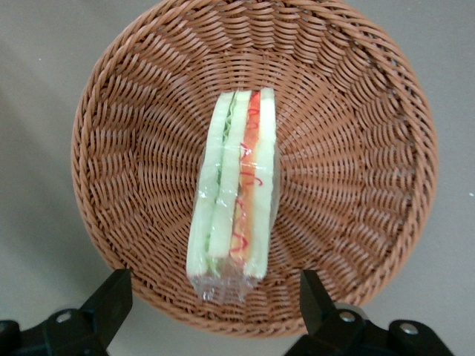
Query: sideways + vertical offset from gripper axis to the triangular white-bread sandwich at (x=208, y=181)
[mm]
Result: left: 8 millimeters; up: 48 millimeters
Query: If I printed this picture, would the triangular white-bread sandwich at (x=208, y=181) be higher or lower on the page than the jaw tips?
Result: higher
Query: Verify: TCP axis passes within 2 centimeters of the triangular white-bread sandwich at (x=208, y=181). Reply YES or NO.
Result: NO
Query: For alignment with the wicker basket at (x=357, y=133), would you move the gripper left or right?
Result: right
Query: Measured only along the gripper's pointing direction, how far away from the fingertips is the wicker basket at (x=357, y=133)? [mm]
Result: 105 millimeters
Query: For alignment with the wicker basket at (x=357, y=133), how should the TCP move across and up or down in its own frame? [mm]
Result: right: 117 millimeters; up: 79 millimeters
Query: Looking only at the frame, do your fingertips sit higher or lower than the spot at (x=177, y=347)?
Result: higher
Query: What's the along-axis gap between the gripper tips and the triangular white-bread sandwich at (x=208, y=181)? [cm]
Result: 3.4 centimeters
